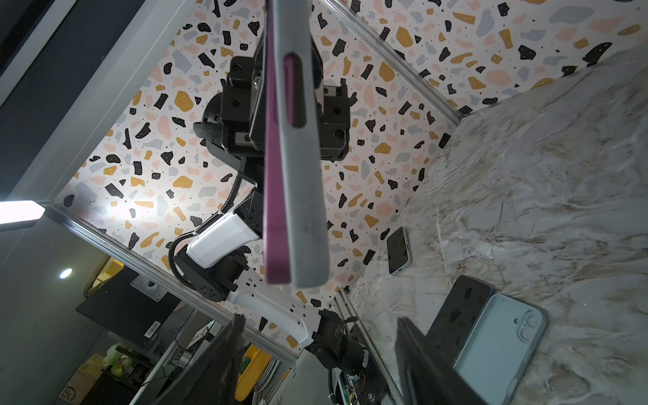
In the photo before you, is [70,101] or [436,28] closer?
[436,28]

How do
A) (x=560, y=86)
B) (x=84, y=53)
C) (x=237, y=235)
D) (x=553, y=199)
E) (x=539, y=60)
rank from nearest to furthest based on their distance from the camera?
(x=237, y=235) → (x=553, y=199) → (x=560, y=86) → (x=539, y=60) → (x=84, y=53)

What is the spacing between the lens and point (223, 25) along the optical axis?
0.763 m

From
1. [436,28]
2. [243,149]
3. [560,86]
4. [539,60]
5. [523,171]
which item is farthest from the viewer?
[436,28]

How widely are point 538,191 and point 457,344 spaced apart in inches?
11.43

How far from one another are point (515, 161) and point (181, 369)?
3.729ft

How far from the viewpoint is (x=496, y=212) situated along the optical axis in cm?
45.6

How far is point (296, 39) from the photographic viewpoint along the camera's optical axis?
6.4cm

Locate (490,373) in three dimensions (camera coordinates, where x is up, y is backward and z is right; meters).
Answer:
(-0.221, -0.309, 0.234)

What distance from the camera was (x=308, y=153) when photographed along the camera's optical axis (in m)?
0.060

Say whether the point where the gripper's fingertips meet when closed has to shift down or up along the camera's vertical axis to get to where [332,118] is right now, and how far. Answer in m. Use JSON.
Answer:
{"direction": "up", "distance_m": 0.111}

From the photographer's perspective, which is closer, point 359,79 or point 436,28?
point 436,28

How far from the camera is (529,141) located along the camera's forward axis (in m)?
0.488

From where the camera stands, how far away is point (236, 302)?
45.9 centimetres

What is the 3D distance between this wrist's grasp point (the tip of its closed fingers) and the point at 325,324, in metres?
0.435

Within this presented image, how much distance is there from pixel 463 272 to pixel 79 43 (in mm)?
2889

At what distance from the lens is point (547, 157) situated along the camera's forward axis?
0.430 m

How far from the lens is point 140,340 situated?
0.738 m

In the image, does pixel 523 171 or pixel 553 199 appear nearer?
pixel 553 199

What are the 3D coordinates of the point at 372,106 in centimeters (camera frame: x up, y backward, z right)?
(32.0, -82.8, 19.3)

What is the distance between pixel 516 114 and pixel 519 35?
0.549 ft

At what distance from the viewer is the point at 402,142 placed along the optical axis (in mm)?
845

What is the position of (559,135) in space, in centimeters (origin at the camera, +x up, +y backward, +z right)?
(11.7, -43.7, 46.3)

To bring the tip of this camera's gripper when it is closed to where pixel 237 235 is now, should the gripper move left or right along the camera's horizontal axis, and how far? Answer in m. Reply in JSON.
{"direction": "left", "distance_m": 0.122}

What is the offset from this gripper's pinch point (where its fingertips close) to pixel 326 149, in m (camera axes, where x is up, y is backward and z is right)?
(0.087, -0.080, 0.006)

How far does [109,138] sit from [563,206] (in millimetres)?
1151

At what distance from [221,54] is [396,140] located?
2.201 ft
